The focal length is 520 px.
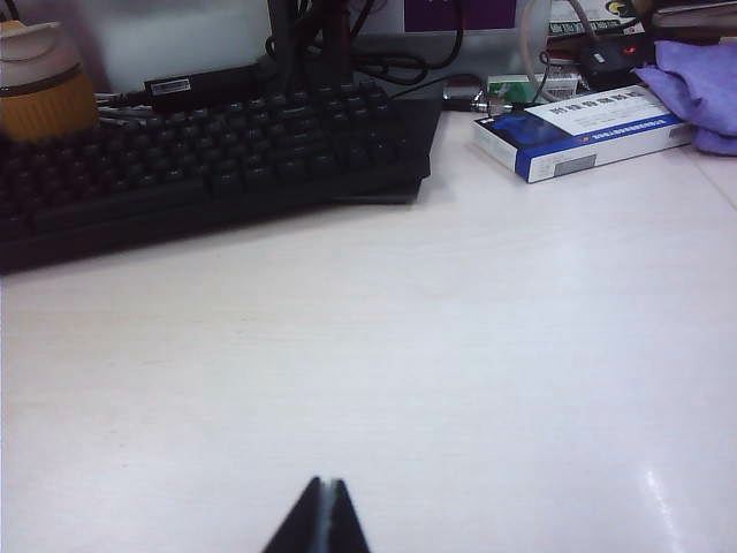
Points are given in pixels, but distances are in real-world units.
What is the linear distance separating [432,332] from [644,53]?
0.438m

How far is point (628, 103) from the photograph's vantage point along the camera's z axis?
486 mm

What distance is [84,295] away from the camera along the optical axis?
1.106ft

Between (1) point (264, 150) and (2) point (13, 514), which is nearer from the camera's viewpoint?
(2) point (13, 514)

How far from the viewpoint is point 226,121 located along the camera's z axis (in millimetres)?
428

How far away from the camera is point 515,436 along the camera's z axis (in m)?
0.236

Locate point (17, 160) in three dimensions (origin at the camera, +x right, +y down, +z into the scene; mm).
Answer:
(-272, -88, 395)

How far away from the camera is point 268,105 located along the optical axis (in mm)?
445

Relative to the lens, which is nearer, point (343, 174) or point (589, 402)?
point (589, 402)

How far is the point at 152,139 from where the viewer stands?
1.361 ft

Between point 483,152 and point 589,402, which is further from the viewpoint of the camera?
point 483,152

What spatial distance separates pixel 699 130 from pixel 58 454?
50.7cm

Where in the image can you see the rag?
[701, 96]

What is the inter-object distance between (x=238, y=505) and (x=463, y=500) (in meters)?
0.093

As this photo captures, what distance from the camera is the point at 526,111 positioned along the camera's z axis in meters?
0.484

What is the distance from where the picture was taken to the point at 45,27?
404 millimetres

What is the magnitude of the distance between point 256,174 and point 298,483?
8.79 inches

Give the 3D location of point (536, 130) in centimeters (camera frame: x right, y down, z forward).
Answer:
(13.5, -12.6, 44.9)
